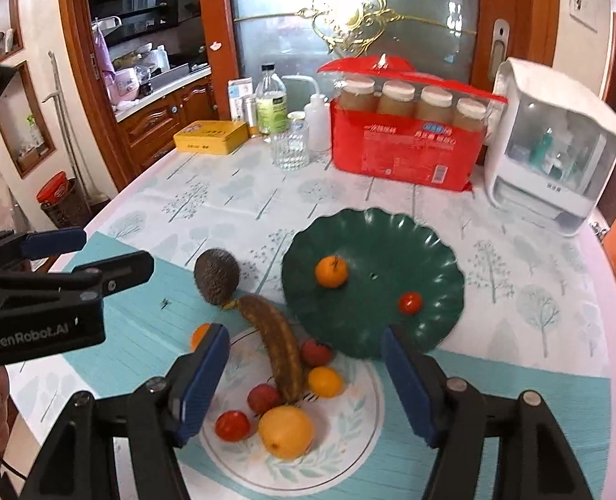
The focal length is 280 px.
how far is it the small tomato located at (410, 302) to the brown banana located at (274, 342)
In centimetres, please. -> It's about 16.3 cm.
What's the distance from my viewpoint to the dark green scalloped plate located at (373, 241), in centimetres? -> About 40.9 cm.
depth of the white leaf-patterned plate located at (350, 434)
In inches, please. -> It's 9.4 in away.
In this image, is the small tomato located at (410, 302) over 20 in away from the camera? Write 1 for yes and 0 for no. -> 0
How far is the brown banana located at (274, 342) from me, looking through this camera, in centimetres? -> I'd say 28.3 cm.
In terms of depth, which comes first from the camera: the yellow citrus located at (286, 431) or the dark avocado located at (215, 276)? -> That's the yellow citrus.
